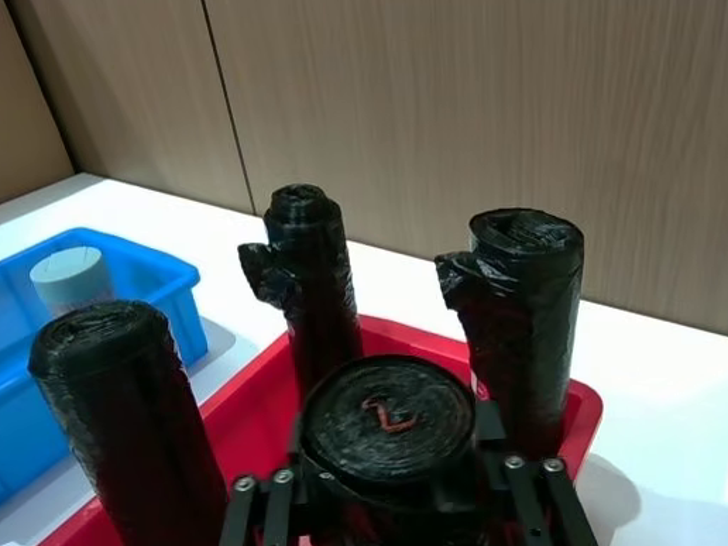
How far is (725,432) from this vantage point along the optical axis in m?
0.322

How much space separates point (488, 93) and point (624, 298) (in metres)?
0.190

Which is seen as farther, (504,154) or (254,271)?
(504,154)

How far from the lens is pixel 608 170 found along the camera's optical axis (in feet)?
1.257

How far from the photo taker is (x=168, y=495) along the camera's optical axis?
21.7 centimetres

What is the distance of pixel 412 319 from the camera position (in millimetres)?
457

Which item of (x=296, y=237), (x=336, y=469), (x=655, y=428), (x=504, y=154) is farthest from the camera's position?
(x=504, y=154)

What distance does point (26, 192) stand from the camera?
2.678 feet

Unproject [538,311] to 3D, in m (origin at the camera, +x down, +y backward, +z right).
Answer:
(0.014, -0.205, 0.065)

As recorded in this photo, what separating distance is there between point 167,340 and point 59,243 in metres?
0.355

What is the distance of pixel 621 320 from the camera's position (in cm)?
42.1

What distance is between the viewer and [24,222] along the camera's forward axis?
73.0cm

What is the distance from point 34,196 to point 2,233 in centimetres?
11.3

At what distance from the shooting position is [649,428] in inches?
13.09

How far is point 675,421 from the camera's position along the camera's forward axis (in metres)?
0.334

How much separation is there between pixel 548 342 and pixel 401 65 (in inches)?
11.92

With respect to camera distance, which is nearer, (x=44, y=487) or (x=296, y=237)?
(x=296, y=237)

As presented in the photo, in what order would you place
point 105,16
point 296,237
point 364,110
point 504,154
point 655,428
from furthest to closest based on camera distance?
point 105,16
point 364,110
point 504,154
point 655,428
point 296,237

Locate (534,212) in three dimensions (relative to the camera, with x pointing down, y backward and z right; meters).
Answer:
(-0.026, -0.230, 0.071)

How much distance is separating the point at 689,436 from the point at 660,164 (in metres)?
0.173

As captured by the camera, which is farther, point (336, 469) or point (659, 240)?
point (659, 240)

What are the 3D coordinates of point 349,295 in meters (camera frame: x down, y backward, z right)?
(0.012, -0.290, -0.007)

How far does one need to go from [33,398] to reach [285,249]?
0.194 metres
